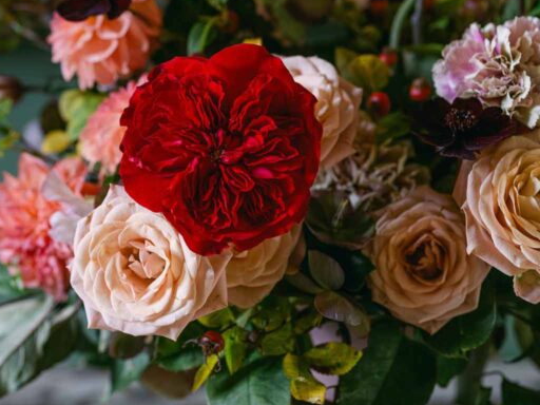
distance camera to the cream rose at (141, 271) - 881 mm
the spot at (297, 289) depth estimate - 944 mm
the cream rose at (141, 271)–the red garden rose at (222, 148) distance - 81 mm
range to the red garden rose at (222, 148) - 851 mm
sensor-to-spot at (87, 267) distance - 885 mm
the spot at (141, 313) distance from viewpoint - 873 mm
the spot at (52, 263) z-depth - 1016 mm
